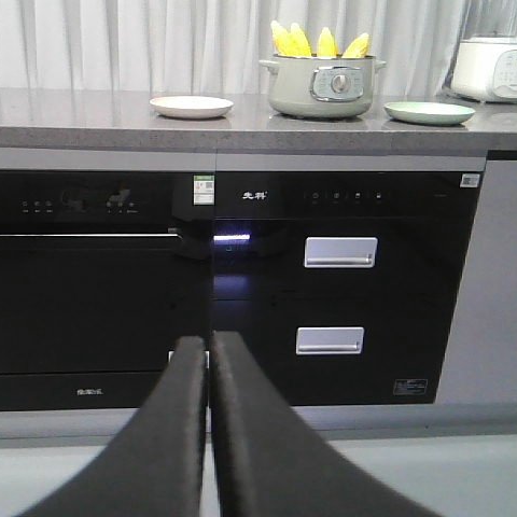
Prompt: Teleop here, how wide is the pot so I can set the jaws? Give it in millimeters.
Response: 143 mm

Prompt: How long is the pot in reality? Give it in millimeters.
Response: 229 mm

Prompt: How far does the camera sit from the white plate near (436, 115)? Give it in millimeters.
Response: 1153 mm

